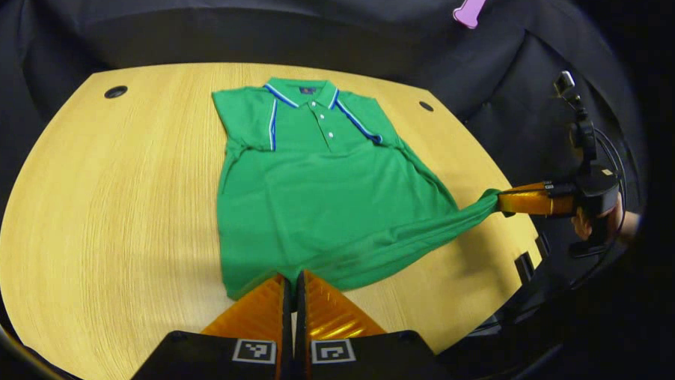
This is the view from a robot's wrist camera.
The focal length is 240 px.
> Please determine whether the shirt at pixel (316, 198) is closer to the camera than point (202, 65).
Yes
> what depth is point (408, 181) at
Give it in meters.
Roughly 0.384 m from the viewpoint.
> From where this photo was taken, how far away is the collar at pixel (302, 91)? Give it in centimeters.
46.5 cm or so.
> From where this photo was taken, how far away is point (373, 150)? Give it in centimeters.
It's 40.7 cm away.
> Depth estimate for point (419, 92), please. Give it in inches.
Around 28.4 in.
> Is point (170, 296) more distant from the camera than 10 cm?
Yes
